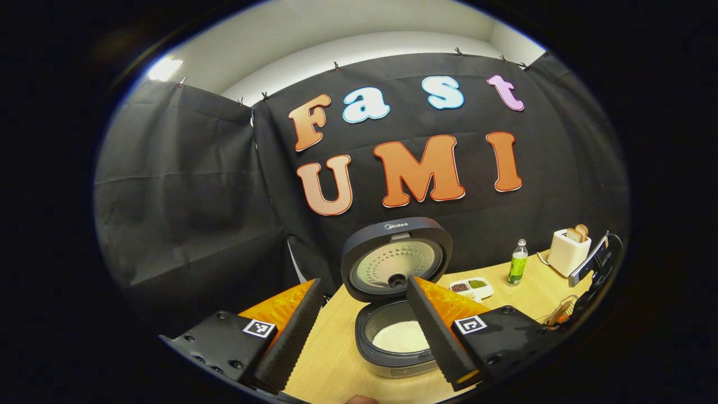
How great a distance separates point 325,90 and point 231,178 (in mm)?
745

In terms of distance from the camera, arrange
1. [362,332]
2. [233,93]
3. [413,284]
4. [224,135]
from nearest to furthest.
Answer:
[413,284]
[362,332]
[224,135]
[233,93]

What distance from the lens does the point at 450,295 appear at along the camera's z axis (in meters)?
0.100

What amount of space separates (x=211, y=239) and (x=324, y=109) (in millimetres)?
910

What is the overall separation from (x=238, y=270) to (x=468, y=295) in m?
0.945

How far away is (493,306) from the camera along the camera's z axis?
1.190ft

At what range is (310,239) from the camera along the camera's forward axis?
3.411 feet

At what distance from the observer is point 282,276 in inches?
35.53

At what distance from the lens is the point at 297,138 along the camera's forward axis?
90.6cm

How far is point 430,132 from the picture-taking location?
67.3 centimetres

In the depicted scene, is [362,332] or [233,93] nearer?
[362,332]

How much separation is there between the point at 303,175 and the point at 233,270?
25.97 inches

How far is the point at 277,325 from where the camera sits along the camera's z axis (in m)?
0.069

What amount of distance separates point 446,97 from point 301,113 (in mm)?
786

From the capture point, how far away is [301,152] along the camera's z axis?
0.907 metres

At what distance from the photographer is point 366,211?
2.704 feet

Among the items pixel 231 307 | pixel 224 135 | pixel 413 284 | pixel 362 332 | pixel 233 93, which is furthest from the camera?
pixel 233 93

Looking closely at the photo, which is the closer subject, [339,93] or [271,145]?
[339,93]

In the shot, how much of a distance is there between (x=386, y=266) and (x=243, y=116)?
4.278 feet

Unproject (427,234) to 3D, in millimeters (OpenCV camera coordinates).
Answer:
(112, 55, 282)

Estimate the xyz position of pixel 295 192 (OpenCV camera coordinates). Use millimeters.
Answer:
(-376, -85, 990)

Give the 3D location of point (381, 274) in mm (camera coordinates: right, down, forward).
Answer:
(47, 169, 360)

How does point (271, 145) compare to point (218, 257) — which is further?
point (271, 145)
